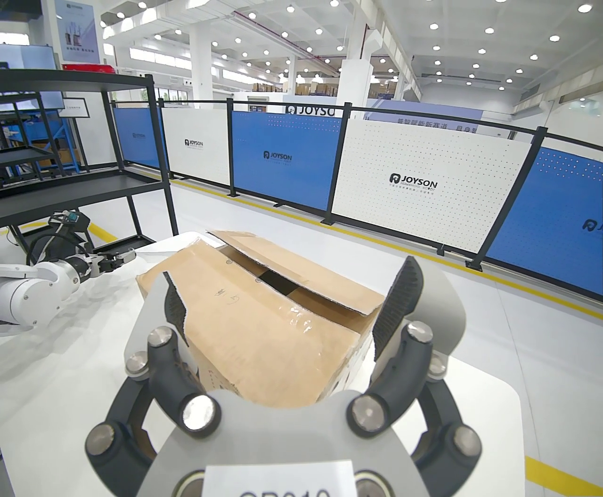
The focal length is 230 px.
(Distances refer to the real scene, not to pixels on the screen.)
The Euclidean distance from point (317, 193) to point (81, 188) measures 84.5 in.
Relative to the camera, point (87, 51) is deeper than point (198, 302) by 81.5 in.
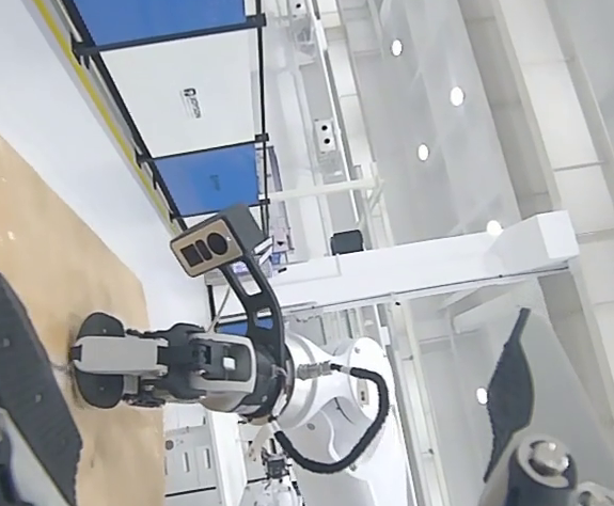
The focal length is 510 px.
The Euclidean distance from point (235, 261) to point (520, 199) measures 269.1 in.
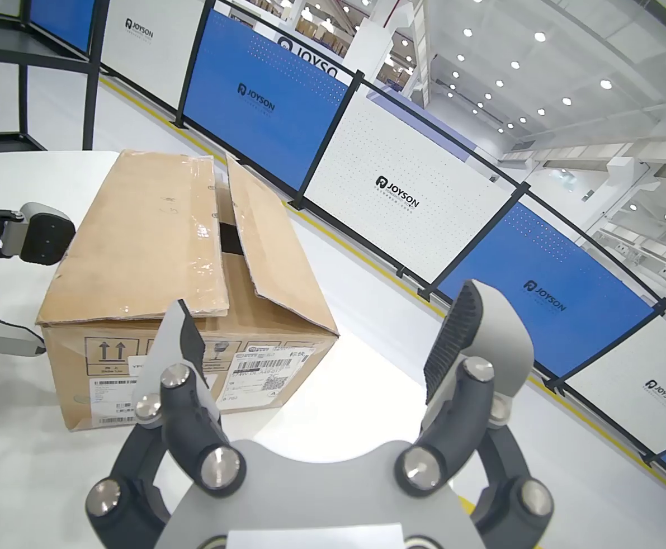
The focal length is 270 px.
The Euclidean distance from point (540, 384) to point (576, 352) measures 16.7 in.
